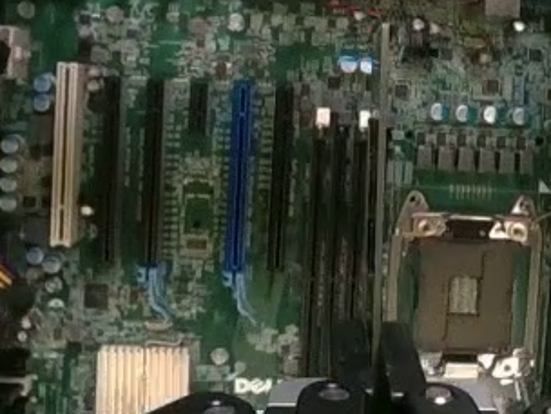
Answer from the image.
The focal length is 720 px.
camera depth of the surface at x=82, y=271 (centimetres) ... 36.0
the surface at x=9, y=44 depth estimate (centimetres) ... 32.2
nearer the camera, the surface at x=299, y=404 or the surface at x=446, y=324 ... surface at x=299, y=404
the surface at x=64, y=9 distance from lens (centimetres) ... 34.3
farther one between the surface at x=169, y=411 and the surface at x=526, y=93 ... surface at x=526, y=93
